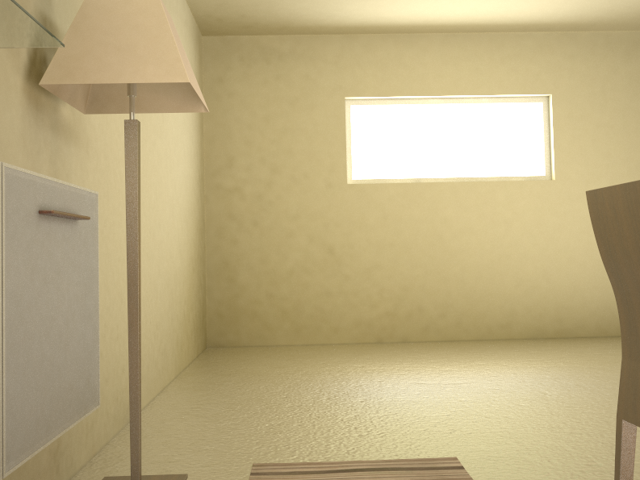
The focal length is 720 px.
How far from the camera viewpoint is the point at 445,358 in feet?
18.9

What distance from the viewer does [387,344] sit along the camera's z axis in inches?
267

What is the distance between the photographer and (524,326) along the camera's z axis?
689 centimetres

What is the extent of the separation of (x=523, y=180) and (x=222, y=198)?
2947 mm

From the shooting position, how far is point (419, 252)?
6886 mm

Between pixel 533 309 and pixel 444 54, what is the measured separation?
2621 mm

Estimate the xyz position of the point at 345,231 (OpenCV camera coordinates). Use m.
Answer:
(0.25, -0.09, 6.87)

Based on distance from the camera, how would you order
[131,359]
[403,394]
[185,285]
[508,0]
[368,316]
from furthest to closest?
[368,316] > [508,0] > [185,285] > [403,394] > [131,359]

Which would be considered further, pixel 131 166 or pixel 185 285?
pixel 185 285

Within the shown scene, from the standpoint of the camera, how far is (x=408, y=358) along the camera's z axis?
5.83m

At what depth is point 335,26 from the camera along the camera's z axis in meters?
6.66

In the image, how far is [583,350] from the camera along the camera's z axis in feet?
19.8

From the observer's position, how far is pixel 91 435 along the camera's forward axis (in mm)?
3107

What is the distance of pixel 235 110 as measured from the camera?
6.87 metres

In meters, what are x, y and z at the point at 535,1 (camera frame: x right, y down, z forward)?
(1.85, -2.05, 6.09)

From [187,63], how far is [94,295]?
1.14m

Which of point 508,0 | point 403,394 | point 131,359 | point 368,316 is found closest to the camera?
point 131,359

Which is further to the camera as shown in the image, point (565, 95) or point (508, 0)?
point (565, 95)

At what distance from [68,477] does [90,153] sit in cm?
135

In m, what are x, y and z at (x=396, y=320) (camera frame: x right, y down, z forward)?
(0.73, 0.77, 6.86)

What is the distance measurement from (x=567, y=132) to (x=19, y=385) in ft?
21.2

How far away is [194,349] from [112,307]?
8.58 feet

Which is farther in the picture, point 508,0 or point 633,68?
point 633,68
